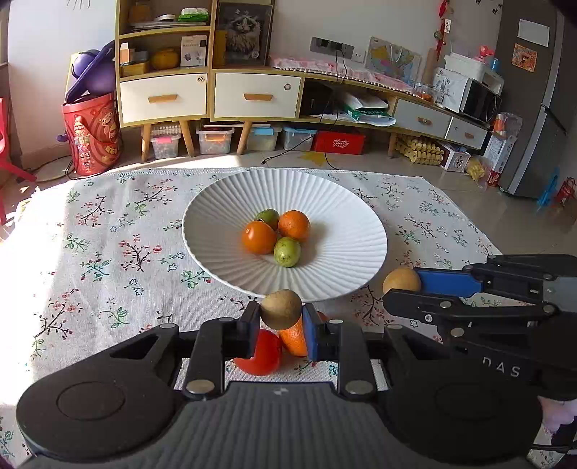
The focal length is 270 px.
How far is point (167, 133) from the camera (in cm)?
102.5
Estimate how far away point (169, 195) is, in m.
0.341
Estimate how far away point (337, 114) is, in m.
1.179
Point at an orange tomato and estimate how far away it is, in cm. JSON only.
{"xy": [293, 337], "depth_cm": 18.8}
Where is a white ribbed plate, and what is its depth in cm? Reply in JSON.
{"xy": [343, 254], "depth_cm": 27.1}
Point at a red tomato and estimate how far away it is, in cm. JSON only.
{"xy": [265, 362], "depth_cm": 17.8}
